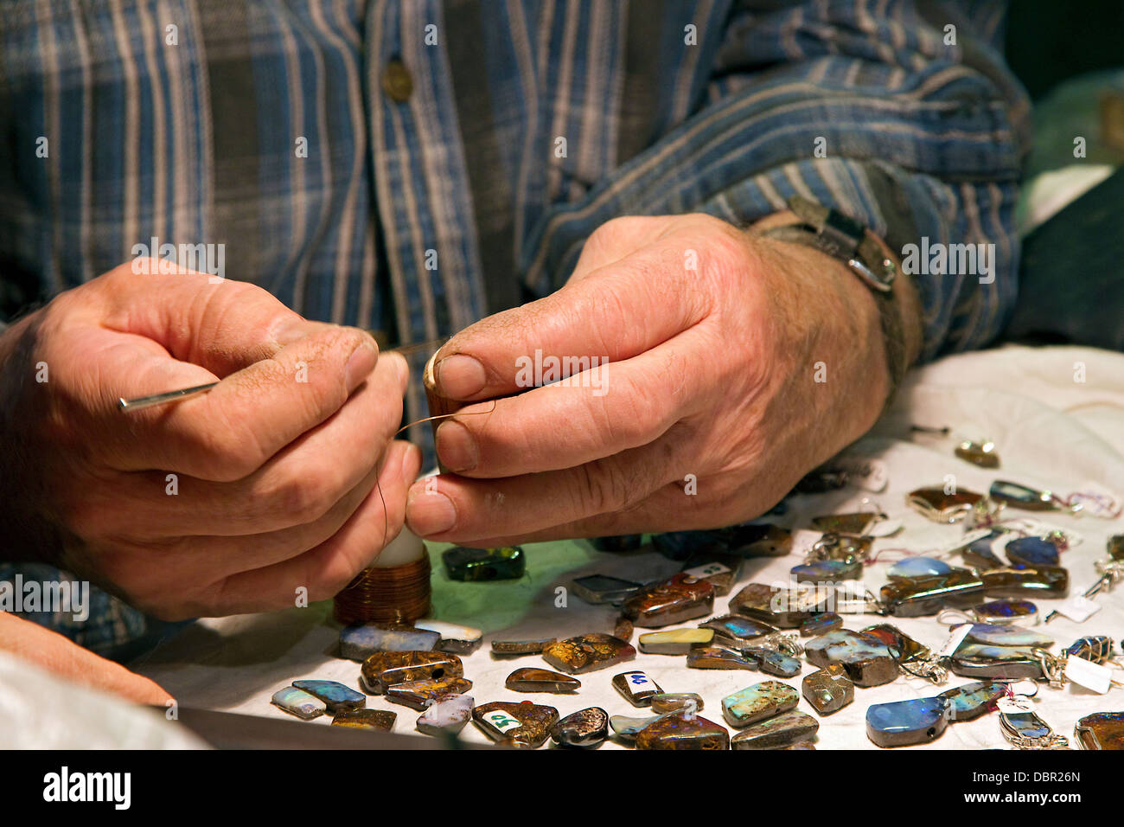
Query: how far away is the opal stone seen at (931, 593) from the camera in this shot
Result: 425 millimetres.
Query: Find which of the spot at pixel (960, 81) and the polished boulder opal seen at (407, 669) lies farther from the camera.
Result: The spot at pixel (960, 81) is further away.
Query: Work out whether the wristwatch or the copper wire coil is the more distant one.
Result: The wristwatch, I'd say.
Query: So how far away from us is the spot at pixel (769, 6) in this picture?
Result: Around 633 millimetres.
